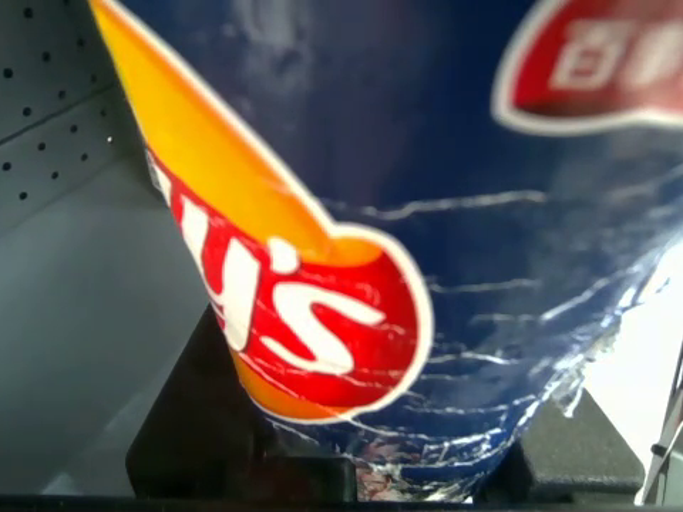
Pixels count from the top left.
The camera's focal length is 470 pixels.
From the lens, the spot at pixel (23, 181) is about 0.288 metres away.
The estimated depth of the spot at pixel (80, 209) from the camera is 0.321 metres.
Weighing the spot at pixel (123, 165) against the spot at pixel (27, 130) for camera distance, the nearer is the spot at pixel (27, 130).
